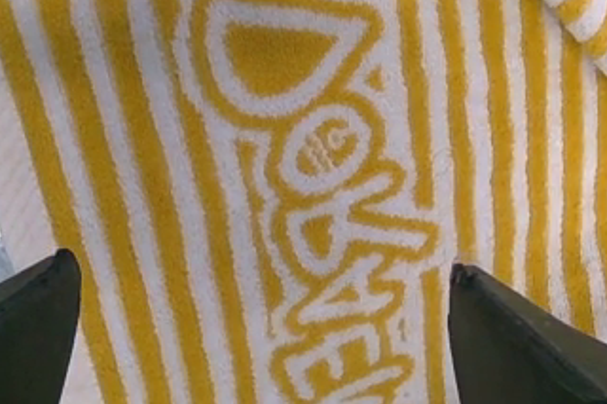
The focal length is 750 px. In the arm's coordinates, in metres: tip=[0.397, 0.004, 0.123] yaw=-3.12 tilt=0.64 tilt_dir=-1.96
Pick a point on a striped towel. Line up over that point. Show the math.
Striped towel: pixel (283, 78)
Going straight down, the gripper lands at: (184, 146)
Gap right in the image ~ 0.034 m
Gap up in the image ~ 0.022 m
Image right, in the arm's axes = (cos(yaw), sin(yaw)) = (cos(-3.12), sin(-3.12)) = (-1.000, -0.022)
Image up, in the arm's axes = (-sin(yaw), cos(yaw)) = (0.022, -1.000)
Move = gap right * image right + gap up * image up = 0.034 * (-1.000, -0.022) + 0.022 * (0.022, -1.000) = (-0.034, -0.023) m
Target = tip + move = (0.397, 0.004) + (-0.034, -0.023) = (0.363, -0.019) m
Distance to move = sqrt((-0.034)**2 + (-0.023)**2) = 0.041 m
Lined up before moving (within 0.02 m)? 0.041 >= 0.02, so no
